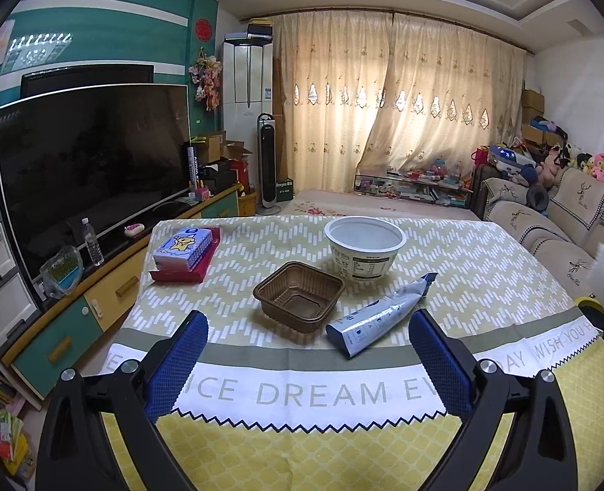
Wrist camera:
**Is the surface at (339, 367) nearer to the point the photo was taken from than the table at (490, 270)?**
yes

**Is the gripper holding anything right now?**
No, the gripper jaws are open and empty.

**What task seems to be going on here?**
Probably picking up or sorting tabletop items

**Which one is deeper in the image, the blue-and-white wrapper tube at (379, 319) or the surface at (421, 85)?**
the surface at (421, 85)

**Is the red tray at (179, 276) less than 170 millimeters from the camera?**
no

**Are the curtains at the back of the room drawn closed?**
Yes, the curtains are drawn across the window.

